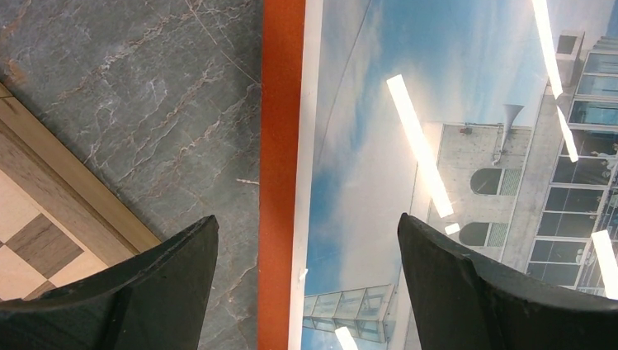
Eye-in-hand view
Which is further into the scene, point <73, 153> or point <242, 331>?
(a) point <242, 331> (b) point <73, 153>
-> a
Which of point <102, 216> or point <152, 266> is the shorter distance from the camera?
(a) point <102, 216> (b) point <152, 266>
-> b
What's the z-distance of point <48, 131> from the camera?
(a) 47 mm (b) 204 mm (c) 22 mm (d) 98 mm
-> b
How far is point <119, 184> from where the picture was taken?
(a) 61 mm (b) 115 mm (c) 32 mm (d) 217 mm
-> d
Say the depth of point <404, 125>.
(a) 129 mm (b) 316 mm (c) 202 mm (d) 494 mm
-> c
Tell me the distance between point <102, 216> and point <152, 266>.
(a) 131 mm (b) 207 mm (c) 326 mm (d) 514 mm
-> a
If I drew a straight line from point <48, 131> to point <404, 125>, how long would it be?
(a) 421 mm (b) 877 mm (c) 202 mm
-> c
